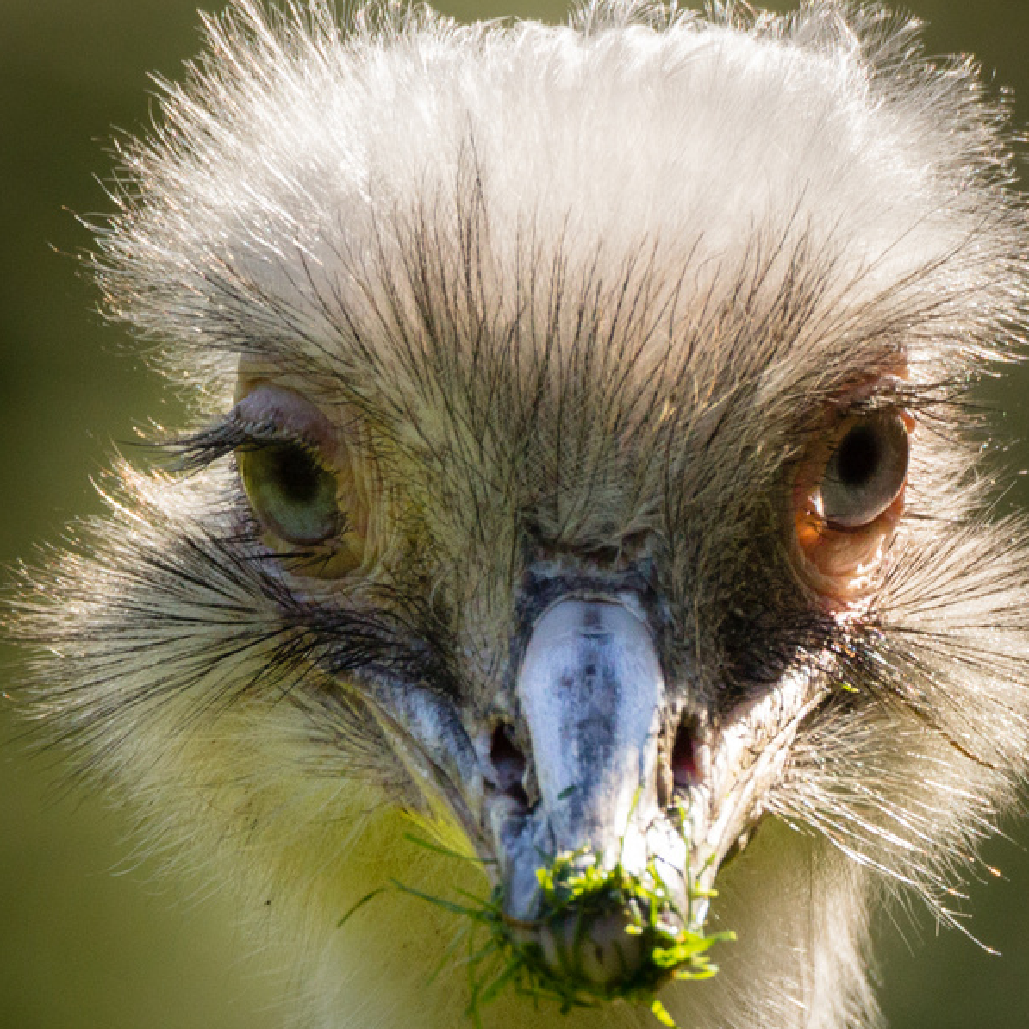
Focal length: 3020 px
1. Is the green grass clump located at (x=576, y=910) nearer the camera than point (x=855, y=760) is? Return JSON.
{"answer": true}
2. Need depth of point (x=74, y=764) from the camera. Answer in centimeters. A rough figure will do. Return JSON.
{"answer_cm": 56}
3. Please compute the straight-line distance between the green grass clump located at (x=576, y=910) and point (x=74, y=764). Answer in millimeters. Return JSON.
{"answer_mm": 170}
